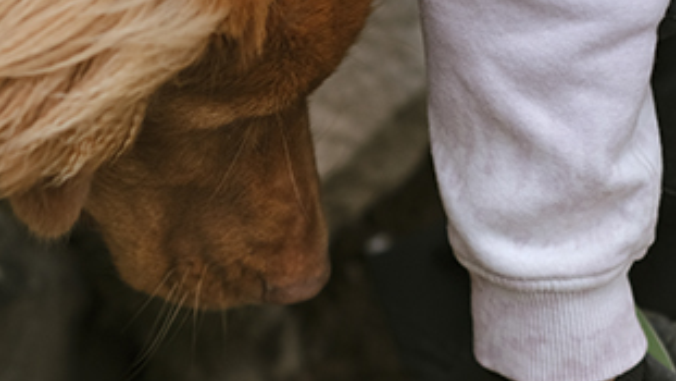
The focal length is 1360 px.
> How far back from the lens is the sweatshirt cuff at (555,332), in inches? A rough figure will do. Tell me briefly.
From the viewpoint of this photo, the sweatshirt cuff at (555,332) is 21 inches away.
